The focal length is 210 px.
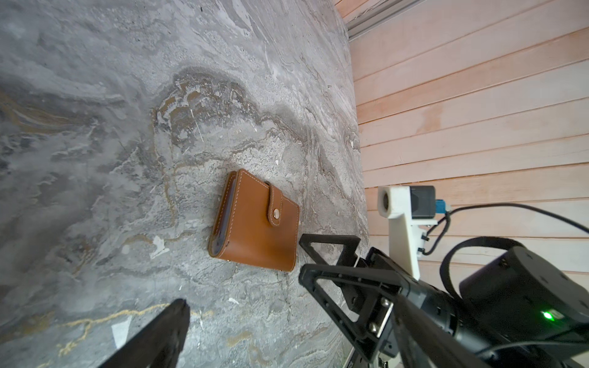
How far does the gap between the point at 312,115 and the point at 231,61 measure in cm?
17.1

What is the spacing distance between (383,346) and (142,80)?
258 mm

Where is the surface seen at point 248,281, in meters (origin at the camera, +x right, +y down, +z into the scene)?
(-0.040, 0.084, 0.205)

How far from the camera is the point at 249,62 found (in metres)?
0.235

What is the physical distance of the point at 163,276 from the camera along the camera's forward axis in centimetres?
14.4

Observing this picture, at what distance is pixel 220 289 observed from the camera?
179 mm

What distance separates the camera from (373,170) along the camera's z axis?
24.67 inches

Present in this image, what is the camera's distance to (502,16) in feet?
1.497

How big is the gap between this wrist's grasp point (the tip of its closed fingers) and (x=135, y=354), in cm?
5.6

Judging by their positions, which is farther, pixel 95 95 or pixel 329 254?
pixel 329 254

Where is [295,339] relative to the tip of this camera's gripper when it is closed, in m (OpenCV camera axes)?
(0.010, 0.124, 0.163)

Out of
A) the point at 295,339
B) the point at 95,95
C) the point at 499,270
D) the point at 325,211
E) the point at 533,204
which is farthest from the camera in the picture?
the point at 533,204

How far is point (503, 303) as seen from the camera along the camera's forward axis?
0.167m

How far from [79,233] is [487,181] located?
70.0cm

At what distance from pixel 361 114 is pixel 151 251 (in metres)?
0.642

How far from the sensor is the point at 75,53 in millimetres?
118

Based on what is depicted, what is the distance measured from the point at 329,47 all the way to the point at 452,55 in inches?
12.69

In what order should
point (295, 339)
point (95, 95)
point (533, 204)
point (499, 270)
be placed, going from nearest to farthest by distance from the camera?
point (95, 95) → point (499, 270) → point (295, 339) → point (533, 204)

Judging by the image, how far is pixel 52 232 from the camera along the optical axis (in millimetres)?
105

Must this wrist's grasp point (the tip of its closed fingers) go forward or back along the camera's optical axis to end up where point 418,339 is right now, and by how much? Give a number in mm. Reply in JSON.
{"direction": "back", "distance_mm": 20}

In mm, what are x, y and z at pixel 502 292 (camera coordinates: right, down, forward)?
(174, 77, 167)

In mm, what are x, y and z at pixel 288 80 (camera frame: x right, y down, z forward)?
(1, -149, 300)

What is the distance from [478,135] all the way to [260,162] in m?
0.558

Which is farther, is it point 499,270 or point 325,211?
point 325,211

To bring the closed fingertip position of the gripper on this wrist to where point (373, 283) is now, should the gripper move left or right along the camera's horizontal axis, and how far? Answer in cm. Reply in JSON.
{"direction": "right", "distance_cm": 6.9}

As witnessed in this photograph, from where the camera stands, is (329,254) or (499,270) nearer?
(499,270)

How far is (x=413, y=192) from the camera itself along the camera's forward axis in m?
0.204
